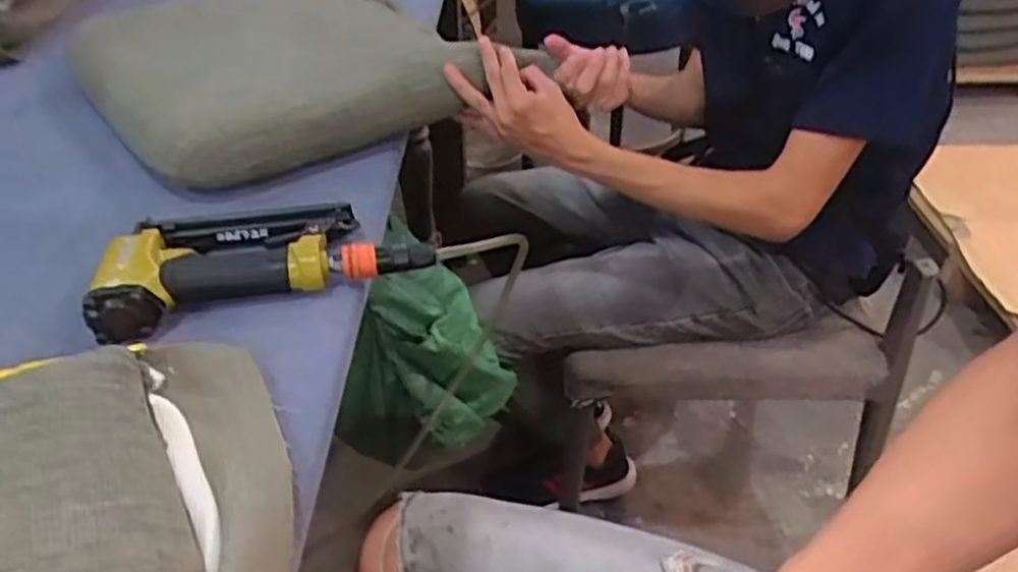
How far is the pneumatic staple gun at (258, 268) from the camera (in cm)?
65.4
